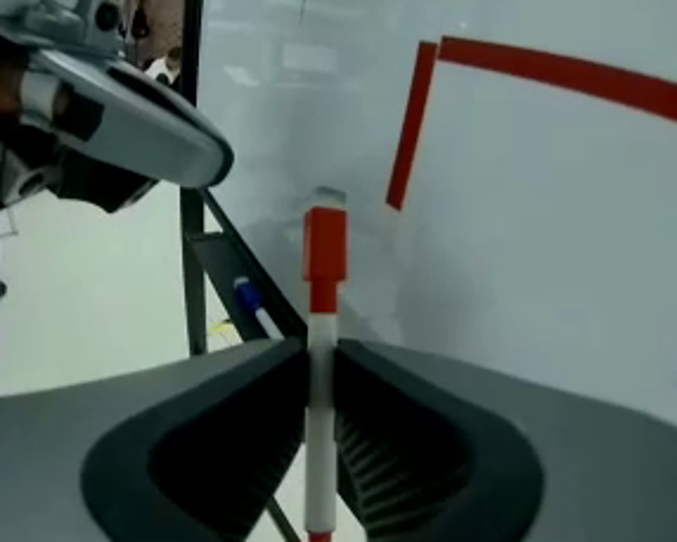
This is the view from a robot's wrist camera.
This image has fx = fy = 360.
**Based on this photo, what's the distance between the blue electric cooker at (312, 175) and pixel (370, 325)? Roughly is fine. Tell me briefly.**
The camera can't see the blue electric cooker from here.

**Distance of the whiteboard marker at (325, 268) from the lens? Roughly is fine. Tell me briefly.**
It's about 0.12 meters away.

